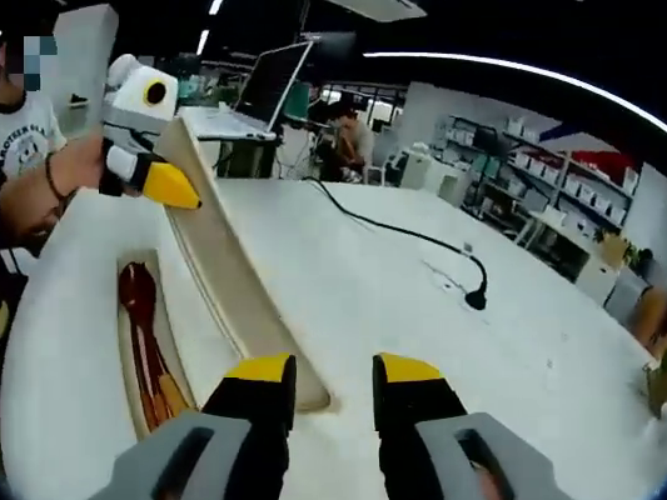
### what is distance between the surface at column 294, row 288 and the surface at column 382, row 373
A. 0.915 m
B. 0.227 m
C. 0.113 m
D. 0.456 m
B

### Find which of the surface at column 449, row 350 and the surface at column 215, row 284 lies farther from the camera.
A. the surface at column 449, row 350
B. the surface at column 215, row 284
A

### Is the surface at column 294, row 288 at a shallower depth than the surface at column 237, row 65?
A. No
B. Yes
B

### In this photo, does the surface at column 382, row 373 lie less than 0.04 m from the point the shot was taken from?
A. Yes
B. No
B

### What depth would a depth sensor at the camera report for the surface at column 504, row 189?
A. 9.532 m
B. 6.107 m
C. 3.913 m
C

